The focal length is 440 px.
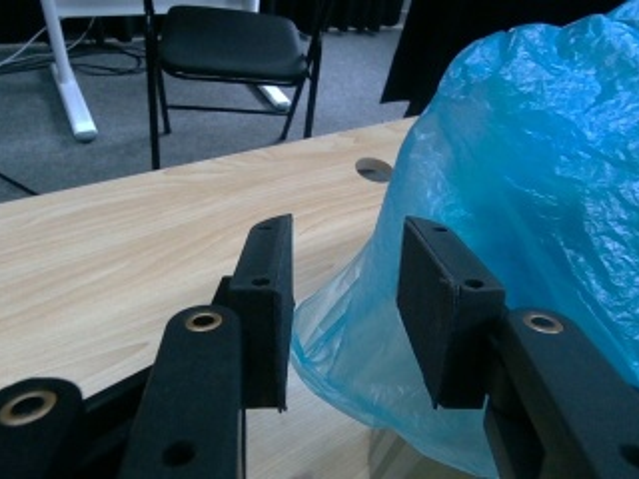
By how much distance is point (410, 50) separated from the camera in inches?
58.15

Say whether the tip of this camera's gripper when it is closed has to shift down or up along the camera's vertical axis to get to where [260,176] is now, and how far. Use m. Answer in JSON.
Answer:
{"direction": "up", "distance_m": 0.073}

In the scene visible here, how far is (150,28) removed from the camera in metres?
1.01

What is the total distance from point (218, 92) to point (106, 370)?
160.6cm

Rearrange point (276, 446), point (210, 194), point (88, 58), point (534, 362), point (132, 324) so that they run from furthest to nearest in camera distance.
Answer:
point (88, 58)
point (210, 194)
point (132, 324)
point (276, 446)
point (534, 362)

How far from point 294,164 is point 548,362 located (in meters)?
0.47

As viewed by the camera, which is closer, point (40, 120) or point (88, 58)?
point (40, 120)

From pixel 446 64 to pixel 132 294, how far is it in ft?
4.50

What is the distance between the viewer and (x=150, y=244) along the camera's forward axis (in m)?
0.39

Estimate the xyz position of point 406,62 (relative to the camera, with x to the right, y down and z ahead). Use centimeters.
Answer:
(30.0, -61.2, 150.6)

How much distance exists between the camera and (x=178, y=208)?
0.43m

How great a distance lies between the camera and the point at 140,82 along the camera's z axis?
1.74 metres

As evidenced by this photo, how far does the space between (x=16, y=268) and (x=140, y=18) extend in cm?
186.3

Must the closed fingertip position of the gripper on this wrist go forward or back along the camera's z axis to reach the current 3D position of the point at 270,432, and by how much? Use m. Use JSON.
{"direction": "forward", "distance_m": 0.182}

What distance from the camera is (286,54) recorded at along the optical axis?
3.706 feet

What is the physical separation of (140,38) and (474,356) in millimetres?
2202

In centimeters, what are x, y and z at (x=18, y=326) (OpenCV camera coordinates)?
(-22.1, 6.4, 31.1)

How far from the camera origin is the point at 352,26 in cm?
245.6

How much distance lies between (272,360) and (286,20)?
4.547 ft

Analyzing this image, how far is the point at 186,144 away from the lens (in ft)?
4.93

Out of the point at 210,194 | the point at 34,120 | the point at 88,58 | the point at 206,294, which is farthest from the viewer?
the point at 88,58

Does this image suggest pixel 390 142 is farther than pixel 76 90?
No

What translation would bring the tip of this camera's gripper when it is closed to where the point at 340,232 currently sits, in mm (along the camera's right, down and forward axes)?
(14, -9, 333)

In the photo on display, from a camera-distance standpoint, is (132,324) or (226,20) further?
(226,20)

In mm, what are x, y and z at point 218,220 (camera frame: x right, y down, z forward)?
(-99, -19, 424)

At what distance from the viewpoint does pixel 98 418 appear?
0.198 ft

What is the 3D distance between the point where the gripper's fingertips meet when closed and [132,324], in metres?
0.27
